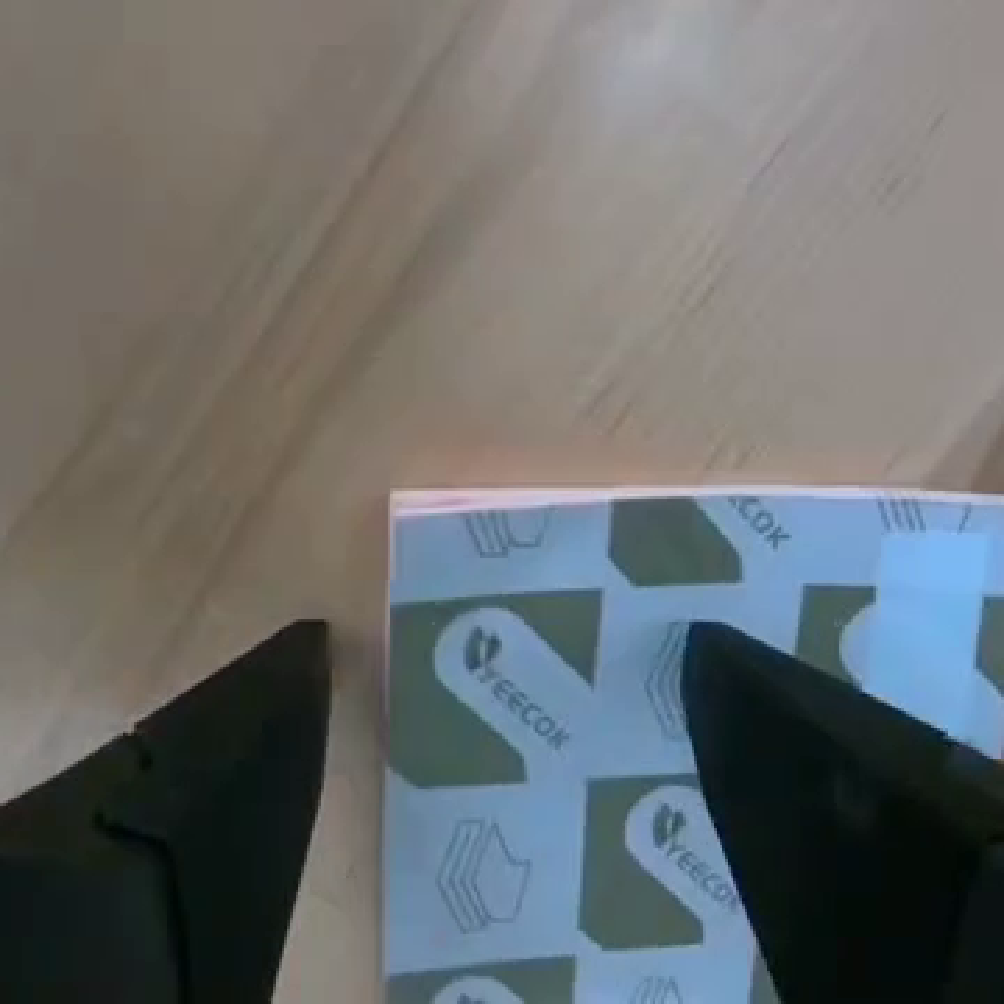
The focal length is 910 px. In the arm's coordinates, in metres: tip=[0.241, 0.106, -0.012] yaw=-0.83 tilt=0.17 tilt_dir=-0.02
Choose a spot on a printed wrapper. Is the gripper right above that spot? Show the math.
Printed wrapper: pixel (628, 732)
Where the gripper would land: (523, 664)
Error right in the picture: about 0.014 m
Error up in the picture: about -0.010 m
Picture right, in the arm's axes = (cos(yaw), sin(yaw)) = (cos(-0.83), sin(-0.83)) = (0.675, -0.738)
Picture up, in the arm's axes = (-sin(yaw), cos(yaw)) = (0.738, 0.675)
Move = error right * picture right + error up * picture up = 0.014 * (0.675, -0.738) + (-0.010) * (0.738, 0.675) = (0.002, -0.017) m
Goal = tip + move = (0.241, 0.106) + (0.002, -0.017) = (0.243, 0.089) m
Distance to move = sqrt(0.002^2 + (-0.017)^2) = 0.017 m
Lined up (within 0.02 m)? 0.017 < 0.02, so yes
